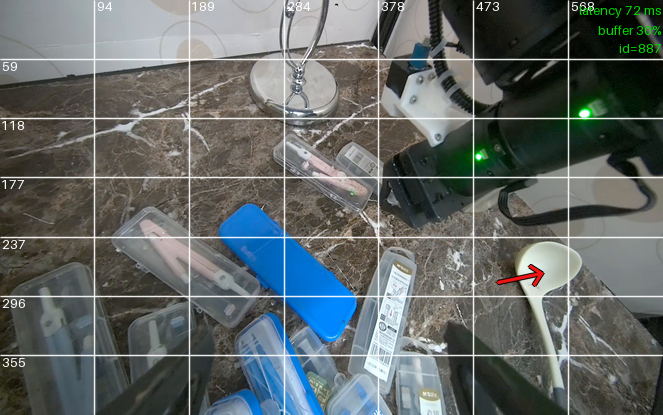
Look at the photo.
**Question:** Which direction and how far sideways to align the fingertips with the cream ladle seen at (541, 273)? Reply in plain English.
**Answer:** For the cream ladle seen at (541, 273): 0.290 m to the right.

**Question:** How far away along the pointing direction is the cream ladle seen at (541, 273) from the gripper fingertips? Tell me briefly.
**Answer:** 0.180 m.

